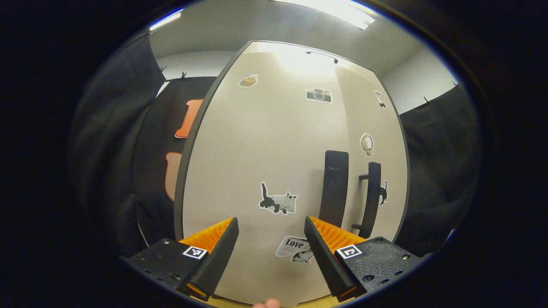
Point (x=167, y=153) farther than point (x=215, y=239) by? Point (x=167, y=153) is 0.538 m farther back.
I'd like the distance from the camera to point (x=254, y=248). Close to 0.168 m.
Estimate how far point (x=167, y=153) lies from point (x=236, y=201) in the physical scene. Estimated: 0.718 m.
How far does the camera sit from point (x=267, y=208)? Approximately 0.189 m.
